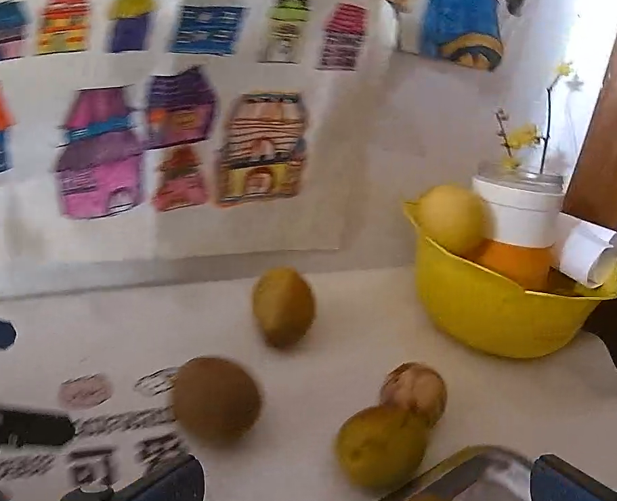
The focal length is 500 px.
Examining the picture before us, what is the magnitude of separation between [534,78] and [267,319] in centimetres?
36.7

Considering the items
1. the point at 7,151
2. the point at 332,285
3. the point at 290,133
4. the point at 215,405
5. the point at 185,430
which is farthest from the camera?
the point at 332,285

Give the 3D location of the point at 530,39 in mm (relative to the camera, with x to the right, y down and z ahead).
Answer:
(221, -230, 463)

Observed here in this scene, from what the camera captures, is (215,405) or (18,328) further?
(18,328)

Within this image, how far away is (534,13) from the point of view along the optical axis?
448 millimetres

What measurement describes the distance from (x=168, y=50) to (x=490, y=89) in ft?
1.024

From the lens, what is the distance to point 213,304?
44.3 centimetres

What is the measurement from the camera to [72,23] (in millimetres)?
323

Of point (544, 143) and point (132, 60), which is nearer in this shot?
point (132, 60)

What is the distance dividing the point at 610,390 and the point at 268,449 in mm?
318

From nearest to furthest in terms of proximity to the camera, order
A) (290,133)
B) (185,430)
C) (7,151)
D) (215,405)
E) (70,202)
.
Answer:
(215,405) → (185,430) → (7,151) → (70,202) → (290,133)

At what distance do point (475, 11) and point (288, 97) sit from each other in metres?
0.201

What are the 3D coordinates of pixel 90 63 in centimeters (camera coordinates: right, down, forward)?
(-16.8, -14.7, 34.5)

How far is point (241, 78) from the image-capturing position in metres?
0.399

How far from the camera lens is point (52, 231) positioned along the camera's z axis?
0.390m

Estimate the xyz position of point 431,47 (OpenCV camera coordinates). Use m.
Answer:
(0.108, -0.193, 0.437)

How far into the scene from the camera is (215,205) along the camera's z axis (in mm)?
438

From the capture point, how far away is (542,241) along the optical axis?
1.292ft

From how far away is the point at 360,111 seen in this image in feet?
1.472

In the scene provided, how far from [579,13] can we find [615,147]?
157 mm

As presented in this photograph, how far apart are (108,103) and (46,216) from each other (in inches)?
4.16

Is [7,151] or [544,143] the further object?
[544,143]

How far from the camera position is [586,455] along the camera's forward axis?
1.059ft
